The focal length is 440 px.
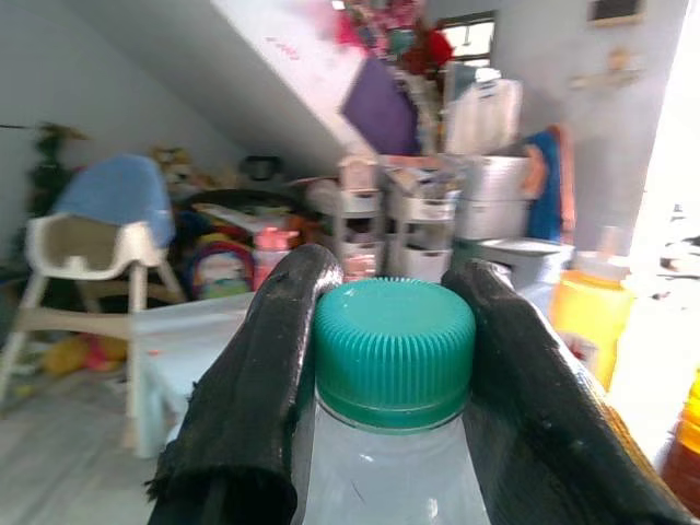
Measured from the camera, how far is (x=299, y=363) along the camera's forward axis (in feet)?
0.209

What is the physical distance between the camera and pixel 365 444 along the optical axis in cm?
7.9

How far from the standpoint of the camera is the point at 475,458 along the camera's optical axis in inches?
3.16

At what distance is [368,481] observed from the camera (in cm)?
8.4

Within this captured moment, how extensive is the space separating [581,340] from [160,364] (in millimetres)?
915

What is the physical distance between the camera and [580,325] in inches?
12.23

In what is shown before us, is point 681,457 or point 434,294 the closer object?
point 434,294

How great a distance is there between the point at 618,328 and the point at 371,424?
11.70 inches

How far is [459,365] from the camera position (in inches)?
2.91

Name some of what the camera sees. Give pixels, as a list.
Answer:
- clear water bottle [395, 481]

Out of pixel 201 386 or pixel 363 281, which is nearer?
pixel 201 386

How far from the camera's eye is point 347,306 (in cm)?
8.1

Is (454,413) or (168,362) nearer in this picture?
(454,413)

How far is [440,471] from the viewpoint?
83mm

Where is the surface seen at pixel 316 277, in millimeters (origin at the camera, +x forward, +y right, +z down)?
(85, -6, 4)

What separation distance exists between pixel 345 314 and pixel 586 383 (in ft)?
0.127

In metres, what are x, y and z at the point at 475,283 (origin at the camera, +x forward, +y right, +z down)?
(0.086, 0.024, 0.005)

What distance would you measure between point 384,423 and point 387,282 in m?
0.030
